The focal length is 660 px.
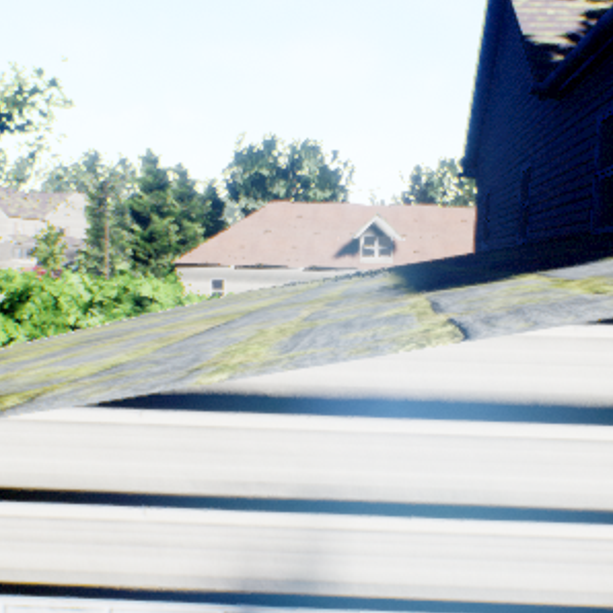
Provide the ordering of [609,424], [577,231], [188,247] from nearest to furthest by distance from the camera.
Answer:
[609,424] → [577,231] → [188,247]

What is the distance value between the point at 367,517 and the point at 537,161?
479 inches

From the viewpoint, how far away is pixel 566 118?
10153 mm

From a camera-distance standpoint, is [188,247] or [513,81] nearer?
[513,81]

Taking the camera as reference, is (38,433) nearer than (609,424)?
No

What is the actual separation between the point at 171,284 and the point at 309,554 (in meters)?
28.6

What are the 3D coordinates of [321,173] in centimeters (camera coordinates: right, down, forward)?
(153, -1096, 5531)

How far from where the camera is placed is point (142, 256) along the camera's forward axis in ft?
146

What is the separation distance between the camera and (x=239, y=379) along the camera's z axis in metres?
1.06

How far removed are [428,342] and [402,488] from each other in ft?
0.79

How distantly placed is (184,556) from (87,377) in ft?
1.61

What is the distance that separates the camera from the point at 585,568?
101 cm

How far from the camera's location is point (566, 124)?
33.2 ft

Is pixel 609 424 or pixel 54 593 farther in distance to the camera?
pixel 54 593

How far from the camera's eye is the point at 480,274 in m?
2.89

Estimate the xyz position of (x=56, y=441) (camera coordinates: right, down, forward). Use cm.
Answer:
(-40, 22, 110)

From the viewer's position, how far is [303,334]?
153 centimetres

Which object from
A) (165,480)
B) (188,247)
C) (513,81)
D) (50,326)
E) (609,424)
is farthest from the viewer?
(188,247)

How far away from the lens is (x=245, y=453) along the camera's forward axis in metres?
1.07

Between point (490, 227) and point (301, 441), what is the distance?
17119mm

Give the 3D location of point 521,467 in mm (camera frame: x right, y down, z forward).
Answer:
(346, 259, 1015)

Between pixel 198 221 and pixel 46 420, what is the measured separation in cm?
5212

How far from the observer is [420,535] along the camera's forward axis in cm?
104
